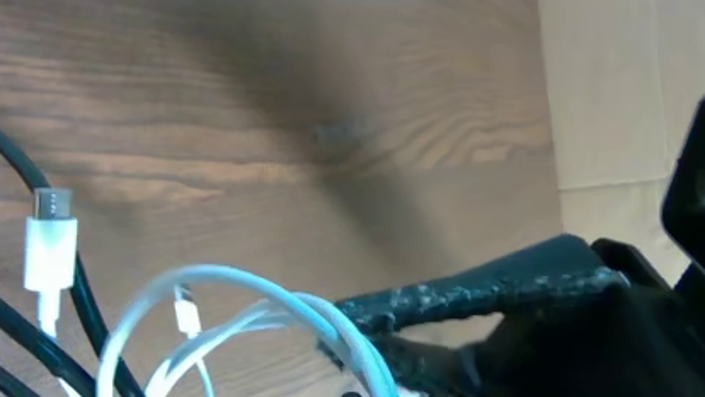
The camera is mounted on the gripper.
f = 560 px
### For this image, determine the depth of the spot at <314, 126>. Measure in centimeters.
Close to 49.1 centimeters.

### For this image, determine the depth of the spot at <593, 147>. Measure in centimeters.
Close to 85.4 centimeters.

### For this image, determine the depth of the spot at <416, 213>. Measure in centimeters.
Close to 59.2 centimeters.

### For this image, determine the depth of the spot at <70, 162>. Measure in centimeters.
Close to 34.2 centimeters.

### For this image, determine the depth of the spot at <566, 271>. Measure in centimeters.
Close to 14.9 centimeters.

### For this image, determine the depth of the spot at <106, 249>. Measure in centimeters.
Close to 35.2 centimeters.

